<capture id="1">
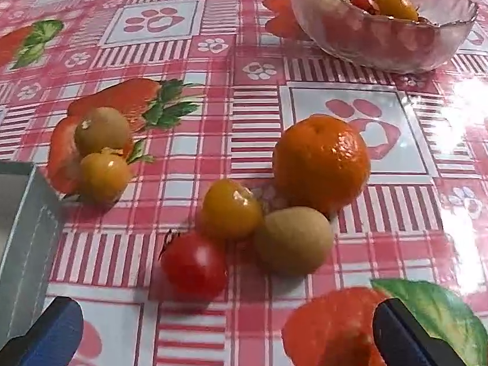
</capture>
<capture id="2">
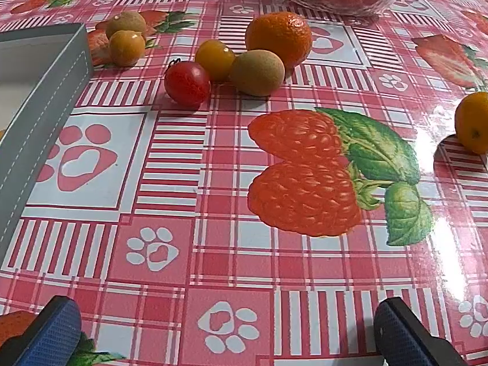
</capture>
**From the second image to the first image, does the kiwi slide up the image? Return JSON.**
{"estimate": "no"}

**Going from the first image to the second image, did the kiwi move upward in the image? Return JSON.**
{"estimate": "yes"}

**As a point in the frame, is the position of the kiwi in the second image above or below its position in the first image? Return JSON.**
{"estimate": "above"}

